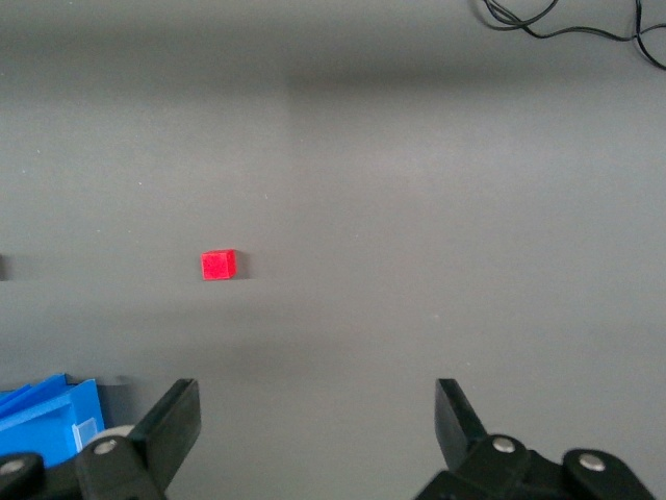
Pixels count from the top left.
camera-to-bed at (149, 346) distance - not in frame
